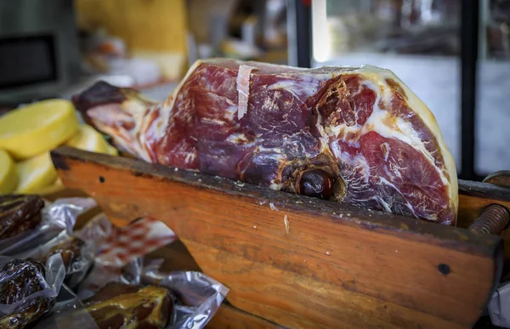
Q: The metal screw on wooden stand seen at (491,220) is how far from the camera?
A: 855 millimetres.
Q: what length is the bone-in ham seen at (291,133)
A: 468 millimetres.
